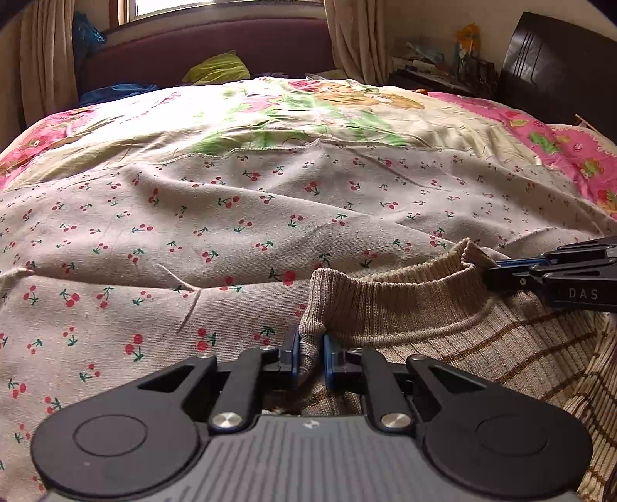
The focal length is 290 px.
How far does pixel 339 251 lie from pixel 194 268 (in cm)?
10.2

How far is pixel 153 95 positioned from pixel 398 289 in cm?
88.4

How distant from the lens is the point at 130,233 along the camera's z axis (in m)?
0.20

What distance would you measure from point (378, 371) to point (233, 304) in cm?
11.1

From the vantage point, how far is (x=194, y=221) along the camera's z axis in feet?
0.73

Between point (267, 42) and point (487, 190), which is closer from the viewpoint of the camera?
point (487, 190)

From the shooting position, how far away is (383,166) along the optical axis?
0.31 metres

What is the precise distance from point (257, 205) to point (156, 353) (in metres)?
0.14

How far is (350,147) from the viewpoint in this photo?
321mm

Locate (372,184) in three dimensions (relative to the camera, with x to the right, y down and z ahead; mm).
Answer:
(65, -88, 293)

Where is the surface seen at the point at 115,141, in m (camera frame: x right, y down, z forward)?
(-0.278, -0.179, 0.311)

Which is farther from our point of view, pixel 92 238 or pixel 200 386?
pixel 92 238

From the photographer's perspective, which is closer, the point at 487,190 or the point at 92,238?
the point at 92,238

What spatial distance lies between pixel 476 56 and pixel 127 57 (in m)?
2.08

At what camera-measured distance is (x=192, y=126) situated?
38.3 cm

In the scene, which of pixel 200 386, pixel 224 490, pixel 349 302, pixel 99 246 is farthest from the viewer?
pixel 99 246

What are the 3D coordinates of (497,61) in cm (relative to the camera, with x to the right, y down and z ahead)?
(93.0, -102.8, 92.2)

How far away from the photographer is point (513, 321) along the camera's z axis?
0.17m

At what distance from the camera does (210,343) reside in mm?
156

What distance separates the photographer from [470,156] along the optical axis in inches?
13.52

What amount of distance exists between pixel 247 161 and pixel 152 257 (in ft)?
0.51

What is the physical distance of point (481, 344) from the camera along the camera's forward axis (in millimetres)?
153

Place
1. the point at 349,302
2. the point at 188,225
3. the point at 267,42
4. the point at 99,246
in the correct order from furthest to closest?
the point at 267,42 > the point at 188,225 > the point at 99,246 > the point at 349,302
